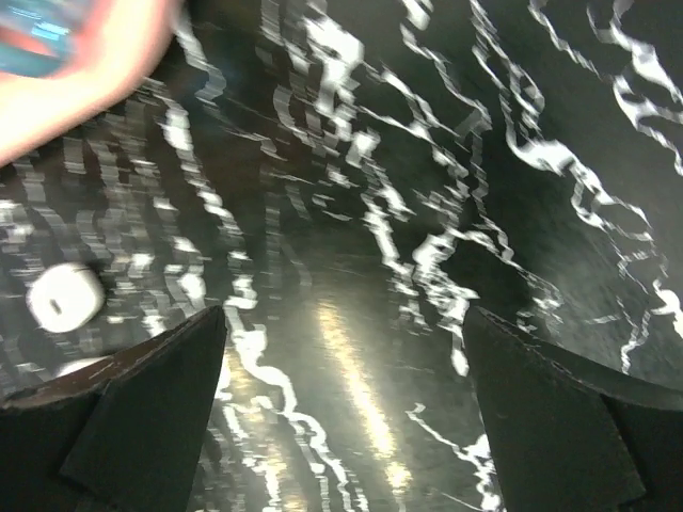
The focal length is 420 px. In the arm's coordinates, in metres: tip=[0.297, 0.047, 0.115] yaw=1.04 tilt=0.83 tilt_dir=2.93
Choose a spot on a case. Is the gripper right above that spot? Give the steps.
Case: pixel (64, 296)
Spot straight below the gripper: (402, 275)
Offset right in the picture ≈ -0.250 m
Offset up in the picture ≈ -0.022 m
Picture right, in the arm's axes = (cos(yaw), sin(yaw)) = (cos(1.04), sin(1.04)) = (0.506, 0.862)
Picture up, in the arm's axes = (-sin(yaw), cos(yaw)) = (-0.862, 0.506)
Move = offset right × picture right + offset up × picture up = -0.250 × (0.506, 0.862) + (-0.022) × (-0.862, 0.506) = (-0.108, -0.227) m
Goal = tip + move = (0.297, 0.047) + (-0.108, -0.227) = (0.189, -0.180) m
Length of the move = √((-0.108)² + (-0.227)²) = 0.251 m
Lined up (within 0.02 m)? 0.251 ≥ 0.02, so no
